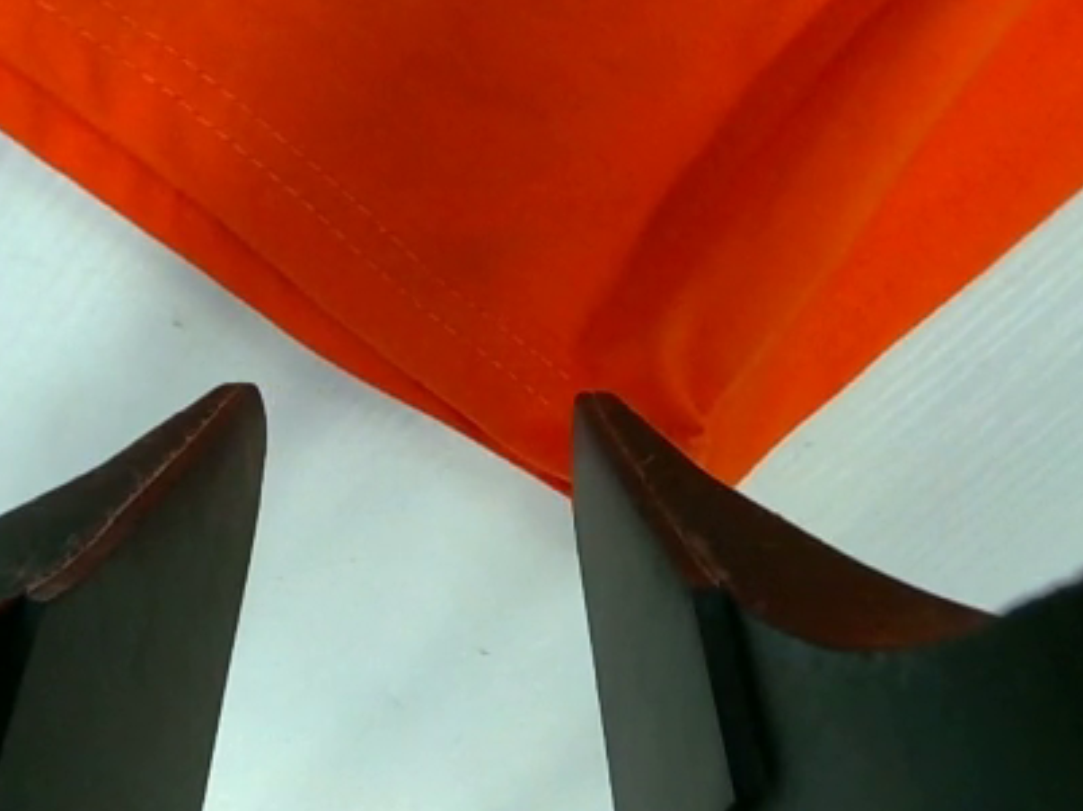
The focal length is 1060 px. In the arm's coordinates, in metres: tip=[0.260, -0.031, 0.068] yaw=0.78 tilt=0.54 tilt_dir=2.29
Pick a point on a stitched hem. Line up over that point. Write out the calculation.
Stitched hem: at (281, 168)
Where the gripper would land: (417, 297)
Gap right in the picture ≈ -0.023 m
Gap up in the picture ≈ 0.024 m
Picture right, in the arm's axes = (cos(yaw), sin(yaw)) = (cos(0.78), sin(0.78)) = (0.711, 0.703)
Picture up, in the arm's axes = (-sin(yaw), cos(yaw)) = (-0.703, 0.711)
Move = gap right × picture right + gap up × picture up = -0.023 × (0.711, 0.703) + 0.024 × (-0.703, 0.711) = (-0.033, 0.001) m
New position = tip + move = (0.260, -0.031) + (-0.033, 0.001) = (0.227, -0.030) m
Length of the move = √((-0.033)² + 0.001²) = 0.033 m
Lined up to begin with (within 0.02 m)? 0.033 ≥ 0.02, so no
